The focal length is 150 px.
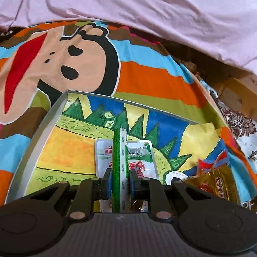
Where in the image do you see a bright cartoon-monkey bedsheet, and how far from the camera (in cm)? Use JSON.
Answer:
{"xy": [60, 65], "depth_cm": 27.5}

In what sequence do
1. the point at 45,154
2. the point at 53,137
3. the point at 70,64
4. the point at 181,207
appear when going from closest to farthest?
1. the point at 181,207
2. the point at 45,154
3. the point at 53,137
4. the point at 70,64

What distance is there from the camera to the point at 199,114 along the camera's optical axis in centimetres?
35.3

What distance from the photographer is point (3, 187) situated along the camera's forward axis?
119 mm

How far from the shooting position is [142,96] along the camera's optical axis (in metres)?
0.33

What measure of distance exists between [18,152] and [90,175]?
0.11 m

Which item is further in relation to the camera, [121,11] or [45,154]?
[121,11]

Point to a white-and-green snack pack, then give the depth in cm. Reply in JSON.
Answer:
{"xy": [139, 158], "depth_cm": 22.7}

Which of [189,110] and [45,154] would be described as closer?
[45,154]

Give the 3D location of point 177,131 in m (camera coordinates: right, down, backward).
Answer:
(0.105, 0.006, -0.303)

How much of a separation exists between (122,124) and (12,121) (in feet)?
0.67

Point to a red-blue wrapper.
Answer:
[212,164]

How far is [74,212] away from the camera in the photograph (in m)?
0.06

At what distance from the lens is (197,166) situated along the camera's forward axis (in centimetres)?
25.2

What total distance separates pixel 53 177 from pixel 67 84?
194 millimetres

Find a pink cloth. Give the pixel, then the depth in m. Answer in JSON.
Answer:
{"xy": [179, 26], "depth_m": 0.382}

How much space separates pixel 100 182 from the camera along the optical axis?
0.339ft

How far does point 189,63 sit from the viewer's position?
476 millimetres

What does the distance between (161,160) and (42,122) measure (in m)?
0.21

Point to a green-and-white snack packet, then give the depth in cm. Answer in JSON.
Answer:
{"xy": [119, 158], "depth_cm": 14.2}

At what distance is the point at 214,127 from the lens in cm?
32.3

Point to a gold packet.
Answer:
(216,188)

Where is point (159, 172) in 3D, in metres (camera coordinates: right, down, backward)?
(0.052, 0.071, -0.228)
